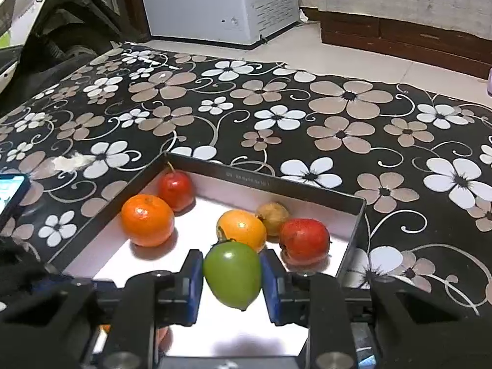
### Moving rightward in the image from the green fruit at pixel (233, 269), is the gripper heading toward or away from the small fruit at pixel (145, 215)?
Away from

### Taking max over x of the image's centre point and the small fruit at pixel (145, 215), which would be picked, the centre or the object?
The centre

